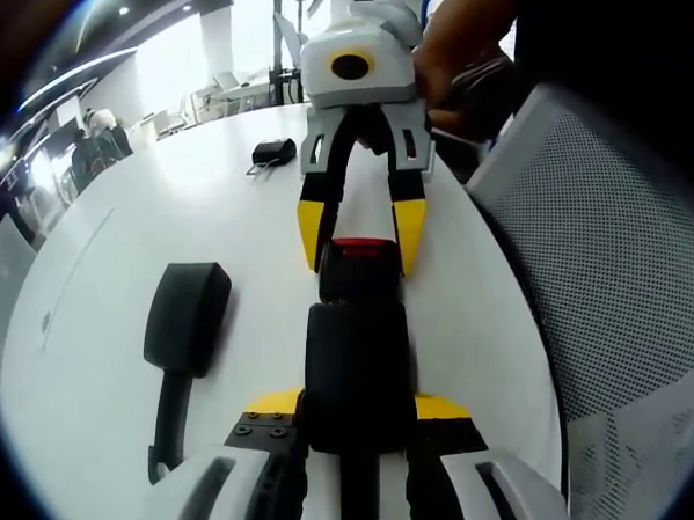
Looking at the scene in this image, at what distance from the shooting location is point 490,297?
154 millimetres

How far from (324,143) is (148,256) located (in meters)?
0.20

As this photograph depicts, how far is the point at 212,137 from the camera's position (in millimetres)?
425

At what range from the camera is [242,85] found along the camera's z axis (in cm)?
148.0

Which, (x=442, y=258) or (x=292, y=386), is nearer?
(x=292, y=386)

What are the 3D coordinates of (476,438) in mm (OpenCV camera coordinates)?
(43, 59, 57)

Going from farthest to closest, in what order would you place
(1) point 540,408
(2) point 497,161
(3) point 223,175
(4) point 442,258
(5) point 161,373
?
(3) point 223,175
(2) point 497,161
(4) point 442,258
(5) point 161,373
(1) point 540,408

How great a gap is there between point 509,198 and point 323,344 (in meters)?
0.24

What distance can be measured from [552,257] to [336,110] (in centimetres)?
22.0

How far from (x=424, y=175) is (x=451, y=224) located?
0.239ft

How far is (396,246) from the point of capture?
15.2 cm

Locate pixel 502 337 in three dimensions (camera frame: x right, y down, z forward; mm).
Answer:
(102, 49, 132)

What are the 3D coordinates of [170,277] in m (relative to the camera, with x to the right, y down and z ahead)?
(-0.118, 0.009, 0.134)

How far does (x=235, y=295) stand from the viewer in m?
0.16

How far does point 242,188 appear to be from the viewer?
254 millimetres

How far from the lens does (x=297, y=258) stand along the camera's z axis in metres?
0.18

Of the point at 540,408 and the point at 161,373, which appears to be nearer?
the point at 540,408

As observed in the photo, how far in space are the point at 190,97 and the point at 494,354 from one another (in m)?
4.54

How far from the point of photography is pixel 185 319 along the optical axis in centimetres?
11.7

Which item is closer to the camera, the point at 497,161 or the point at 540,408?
the point at 540,408

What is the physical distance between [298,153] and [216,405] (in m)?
0.30

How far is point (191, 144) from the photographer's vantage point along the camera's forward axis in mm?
422

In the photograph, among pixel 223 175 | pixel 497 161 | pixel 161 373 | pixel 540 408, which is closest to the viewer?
pixel 540 408
